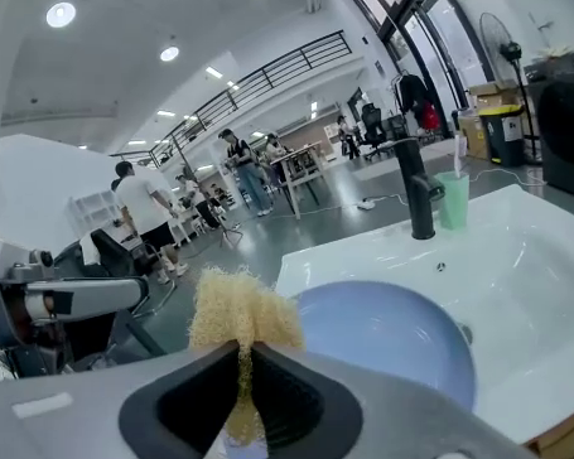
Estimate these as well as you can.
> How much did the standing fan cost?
The photo can't show what the fan cost, so I can't tell.
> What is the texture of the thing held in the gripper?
It has a rough, fibrous, mesh-like texture.
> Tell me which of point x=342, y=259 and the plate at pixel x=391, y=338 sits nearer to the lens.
The plate at pixel x=391, y=338.
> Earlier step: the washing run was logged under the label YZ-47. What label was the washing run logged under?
The washing run was logged under YZ-47.
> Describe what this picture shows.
A gripper holds a tan fibrous scrubber near a white sink with a blue round dish in it, while several people stand in a large workspace with a railed upper level behind.
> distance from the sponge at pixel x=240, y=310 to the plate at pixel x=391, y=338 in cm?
17.4cm.
